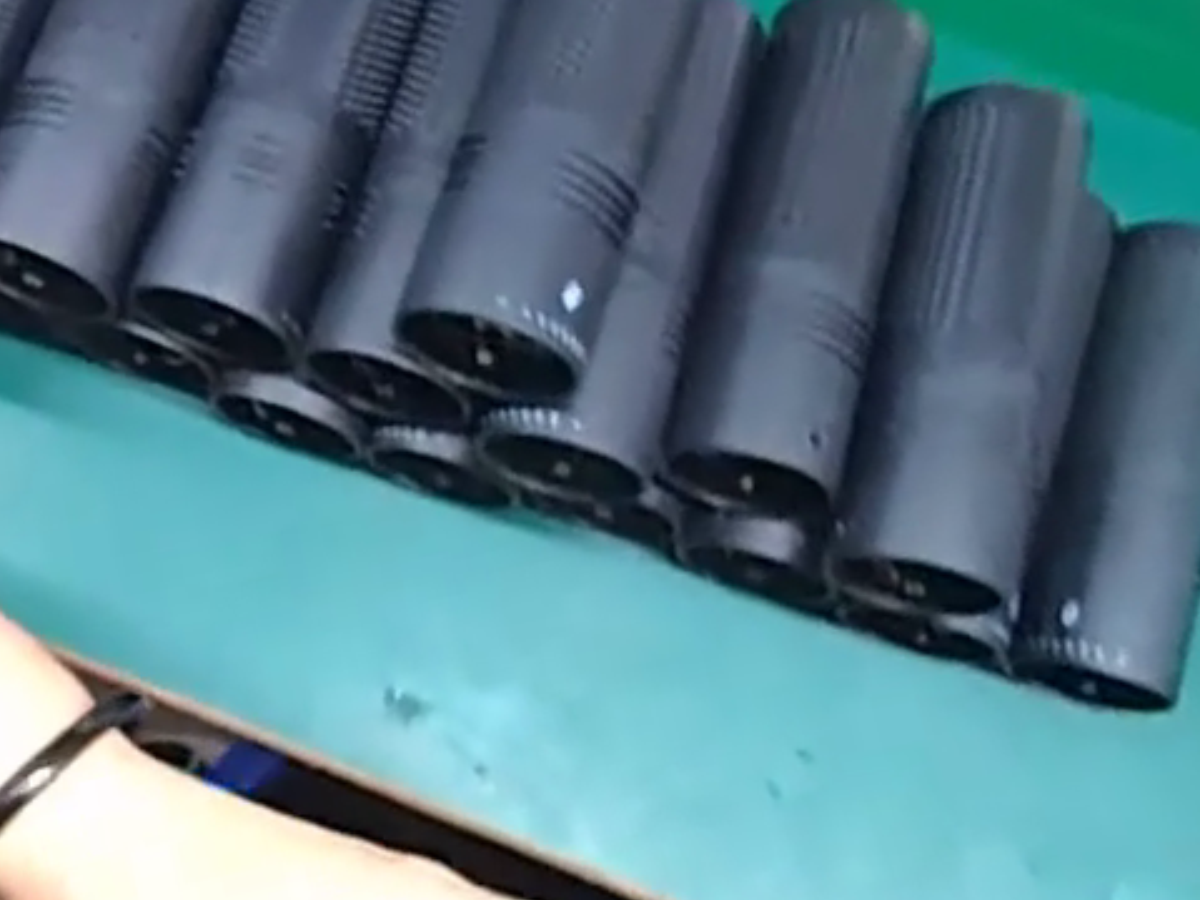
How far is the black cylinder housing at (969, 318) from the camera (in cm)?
48.0
